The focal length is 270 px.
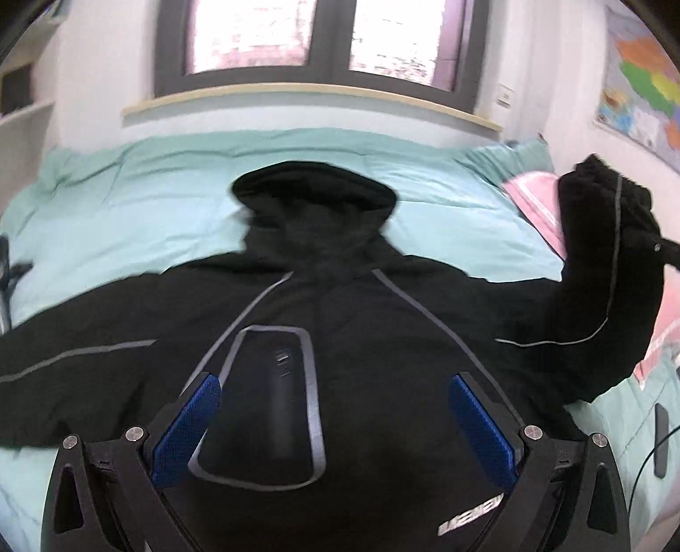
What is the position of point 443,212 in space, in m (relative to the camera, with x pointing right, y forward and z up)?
(0.258, 0.641, 0.161)

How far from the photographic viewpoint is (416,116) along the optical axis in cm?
82.8

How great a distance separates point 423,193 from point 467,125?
451mm

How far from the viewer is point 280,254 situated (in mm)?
382

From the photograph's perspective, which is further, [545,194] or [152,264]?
[545,194]

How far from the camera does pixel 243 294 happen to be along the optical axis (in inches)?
12.39

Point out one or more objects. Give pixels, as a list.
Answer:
- bed (166, 186)
- black jacket (342, 346)

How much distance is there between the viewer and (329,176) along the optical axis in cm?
47.6

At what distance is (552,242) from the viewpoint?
539 millimetres

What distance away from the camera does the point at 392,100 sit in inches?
30.70

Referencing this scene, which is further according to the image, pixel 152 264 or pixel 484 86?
pixel 484 86

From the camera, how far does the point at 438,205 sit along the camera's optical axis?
2.221 ft

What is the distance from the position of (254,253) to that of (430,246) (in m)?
0.335

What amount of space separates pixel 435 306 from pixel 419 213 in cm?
35.3

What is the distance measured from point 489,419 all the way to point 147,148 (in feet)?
3.649

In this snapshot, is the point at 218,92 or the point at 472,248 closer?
the point at 472,248

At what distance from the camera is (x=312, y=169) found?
0.476 m

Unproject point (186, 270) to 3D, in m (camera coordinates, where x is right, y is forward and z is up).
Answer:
(-0.215, 0.340, 0.011)
